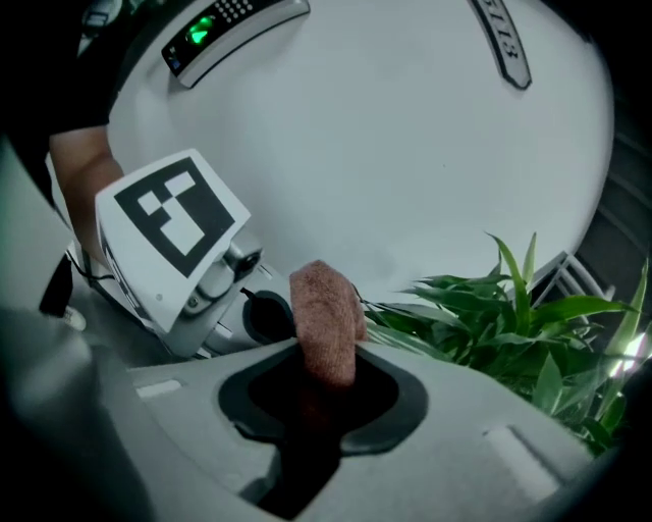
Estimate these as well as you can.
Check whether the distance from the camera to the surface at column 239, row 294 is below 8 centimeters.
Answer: no
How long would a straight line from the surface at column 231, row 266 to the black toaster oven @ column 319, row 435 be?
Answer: black toaster oven not visible
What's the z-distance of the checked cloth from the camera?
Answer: no checked cloth in view
